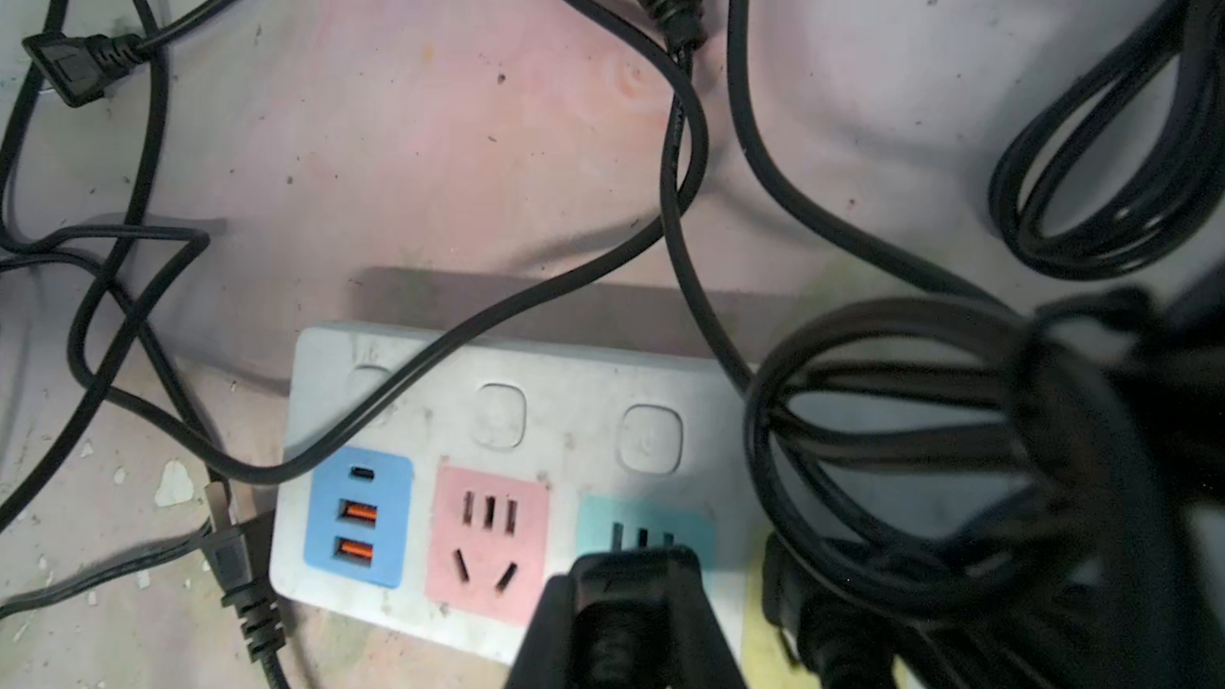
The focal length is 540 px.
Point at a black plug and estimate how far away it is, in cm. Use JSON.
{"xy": [90, 62], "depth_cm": 22.6}
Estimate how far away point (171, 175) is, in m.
0.229
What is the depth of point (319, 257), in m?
0.202
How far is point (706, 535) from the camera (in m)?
0.127
